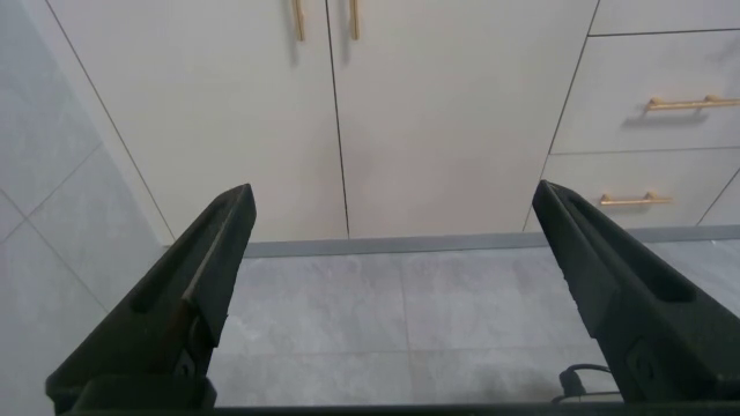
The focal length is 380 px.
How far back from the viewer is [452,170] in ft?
2.555

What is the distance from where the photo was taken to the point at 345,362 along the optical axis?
0.819m

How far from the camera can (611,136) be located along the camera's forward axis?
2.436ft

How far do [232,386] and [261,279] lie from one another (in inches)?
10.52

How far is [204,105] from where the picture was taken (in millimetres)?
653

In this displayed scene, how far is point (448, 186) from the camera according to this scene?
0.808 m

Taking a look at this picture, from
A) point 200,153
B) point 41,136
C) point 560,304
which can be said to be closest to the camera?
point 41,136

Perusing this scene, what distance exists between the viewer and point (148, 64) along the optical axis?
0.598 meters

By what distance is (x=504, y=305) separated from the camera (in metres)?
0.900

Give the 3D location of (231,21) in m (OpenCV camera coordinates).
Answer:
(-0.206, -0.291, 0.562)

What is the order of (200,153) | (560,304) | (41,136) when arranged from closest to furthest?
(41,136) → (200,153) → (560,304)

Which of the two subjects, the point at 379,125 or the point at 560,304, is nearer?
the point at 379,125

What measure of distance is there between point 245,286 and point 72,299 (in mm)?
393

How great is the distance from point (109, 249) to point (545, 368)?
0.916 meters

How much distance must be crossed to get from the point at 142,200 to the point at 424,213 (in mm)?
612

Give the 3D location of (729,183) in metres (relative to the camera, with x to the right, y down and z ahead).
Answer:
(0.841, -0.070, 0.855)

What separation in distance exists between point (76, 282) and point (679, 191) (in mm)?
1248

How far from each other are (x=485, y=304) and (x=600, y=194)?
0.368 m

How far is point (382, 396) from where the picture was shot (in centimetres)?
76.6

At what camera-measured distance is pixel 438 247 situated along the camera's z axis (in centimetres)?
101.4

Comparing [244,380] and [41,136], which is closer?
[41,136]

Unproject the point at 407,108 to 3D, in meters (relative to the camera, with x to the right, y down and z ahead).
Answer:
(0.071, -0.190, 0.676)
